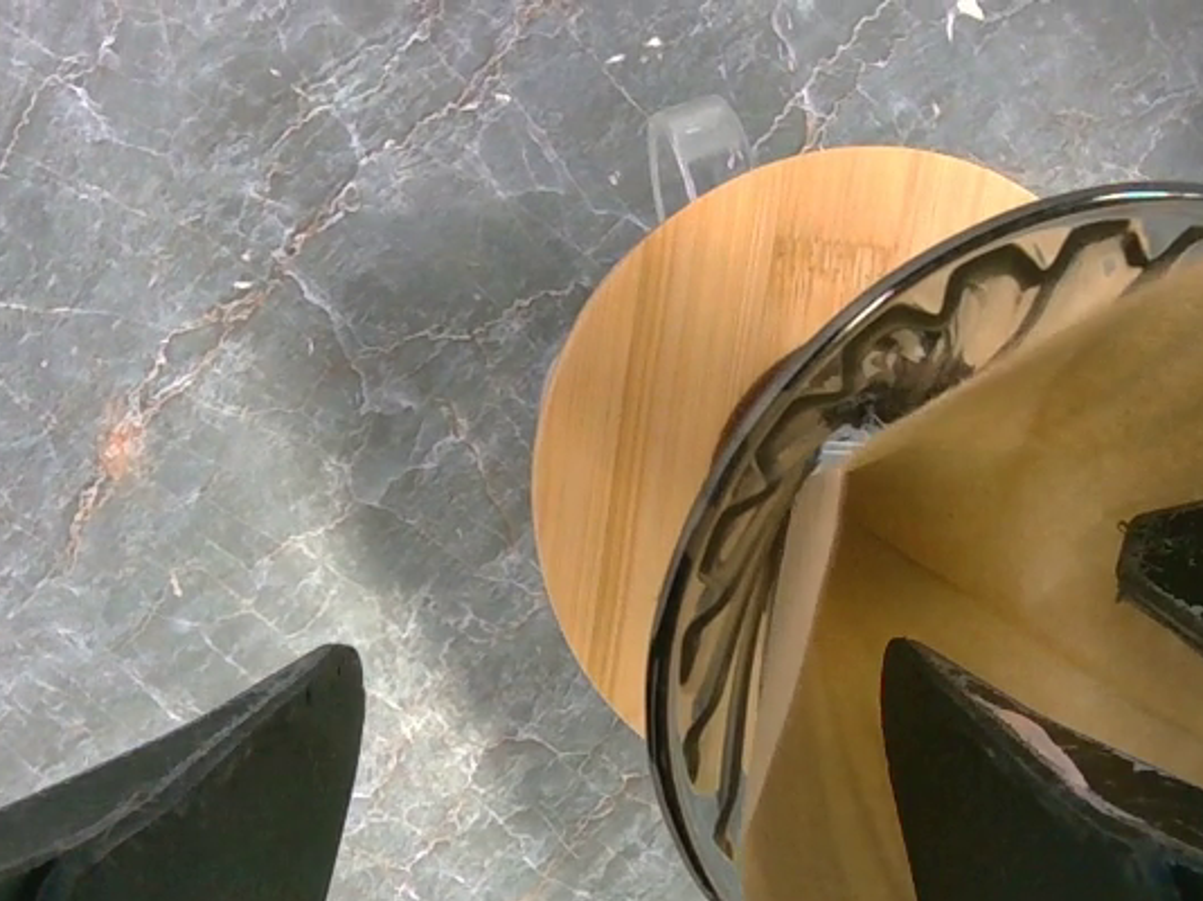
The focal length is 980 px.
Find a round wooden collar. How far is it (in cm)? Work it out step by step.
Pixel: (724, 291)
Endpoints: (551, 600), (885, 146)
Span in pixels = sqrt((885 - 551)^2 + (600 - 146)^2) = 564 px
Actual span: about 9.7 cm
Depth = focal length * actual span / span in pixels = 980 * 9.7 / 564 = 16.9 cm
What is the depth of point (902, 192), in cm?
16.7
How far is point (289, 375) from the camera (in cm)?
24.7
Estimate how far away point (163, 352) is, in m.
0.241
